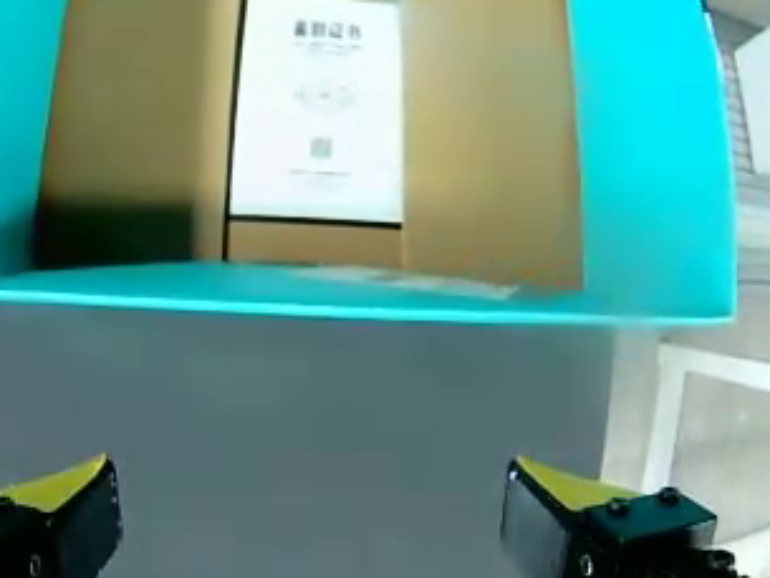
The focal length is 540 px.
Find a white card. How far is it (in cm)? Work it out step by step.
Location: (321, 56)
Opposite edges: (236, 104), (403, 113)
Span in the image = √((403 − 236)² + (113 − 104)²) = 167 px
Real span ≈ 11.4 cm
Depth = focal length × real span ÷ span in the image = 540 × 11.4 ÷ 167 = 36.9 cm
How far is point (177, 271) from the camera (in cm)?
29.1
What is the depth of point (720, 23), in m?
1.012
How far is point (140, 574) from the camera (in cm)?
34.9
